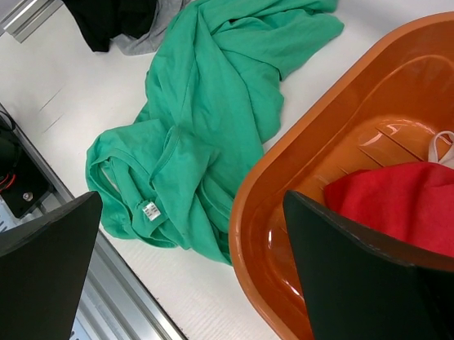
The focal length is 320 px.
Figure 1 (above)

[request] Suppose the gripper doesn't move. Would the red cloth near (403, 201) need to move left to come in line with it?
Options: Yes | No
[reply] Yes
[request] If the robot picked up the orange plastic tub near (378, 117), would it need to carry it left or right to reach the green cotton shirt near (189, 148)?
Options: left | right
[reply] left
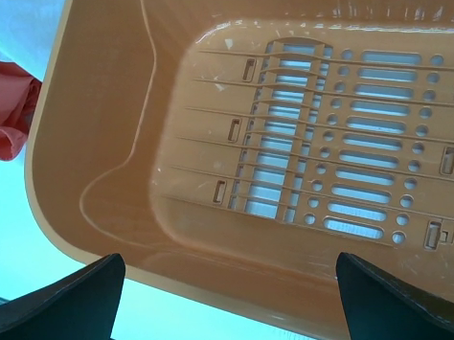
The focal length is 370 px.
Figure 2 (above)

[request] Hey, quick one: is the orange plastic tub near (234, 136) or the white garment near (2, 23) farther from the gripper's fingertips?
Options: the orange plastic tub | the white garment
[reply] the white garment
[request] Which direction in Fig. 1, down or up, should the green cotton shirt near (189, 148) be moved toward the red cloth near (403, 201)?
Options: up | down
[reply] down
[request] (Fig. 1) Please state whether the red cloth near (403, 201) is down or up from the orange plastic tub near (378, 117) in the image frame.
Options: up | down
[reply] down
